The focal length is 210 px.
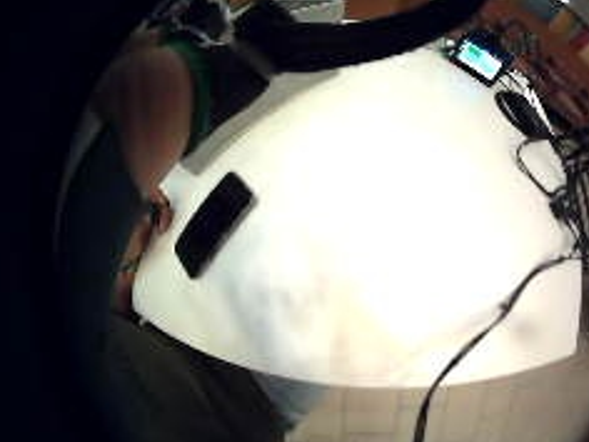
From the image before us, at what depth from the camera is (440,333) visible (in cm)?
16.6

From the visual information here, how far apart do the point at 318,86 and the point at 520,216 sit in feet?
1.407

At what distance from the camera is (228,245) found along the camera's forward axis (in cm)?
28.3

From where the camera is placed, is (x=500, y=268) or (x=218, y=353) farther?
(x=218, y=353)

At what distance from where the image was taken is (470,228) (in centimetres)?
18.9

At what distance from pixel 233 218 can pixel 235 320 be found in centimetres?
13.0

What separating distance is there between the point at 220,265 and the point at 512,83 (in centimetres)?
75.8

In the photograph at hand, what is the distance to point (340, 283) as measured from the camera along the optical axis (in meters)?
0.222

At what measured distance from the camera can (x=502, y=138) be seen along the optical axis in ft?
0.685

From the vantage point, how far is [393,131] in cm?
26.9

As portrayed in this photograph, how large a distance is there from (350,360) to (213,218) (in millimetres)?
252

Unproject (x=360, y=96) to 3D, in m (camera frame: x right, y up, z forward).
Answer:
(0.097, 0.227, 0.314)

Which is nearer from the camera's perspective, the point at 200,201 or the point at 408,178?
the point at 408,178

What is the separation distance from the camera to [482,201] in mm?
193

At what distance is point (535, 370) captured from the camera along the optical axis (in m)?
0.339

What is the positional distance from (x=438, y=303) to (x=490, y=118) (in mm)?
368

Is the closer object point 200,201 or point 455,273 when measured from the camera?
point 455,273

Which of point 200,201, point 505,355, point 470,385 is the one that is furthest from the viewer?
point 470,385

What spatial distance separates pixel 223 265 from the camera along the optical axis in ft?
0.908

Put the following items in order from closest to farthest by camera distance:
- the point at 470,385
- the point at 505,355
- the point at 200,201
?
the point at 505,355 < the point at 200,201 < the point at 470,385

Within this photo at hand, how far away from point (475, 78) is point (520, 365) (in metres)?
0.605

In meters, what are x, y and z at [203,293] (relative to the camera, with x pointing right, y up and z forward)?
(-0.140, -0.096, 0.276)

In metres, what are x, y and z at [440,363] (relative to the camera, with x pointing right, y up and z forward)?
(0.152, -0.171, 0.154)
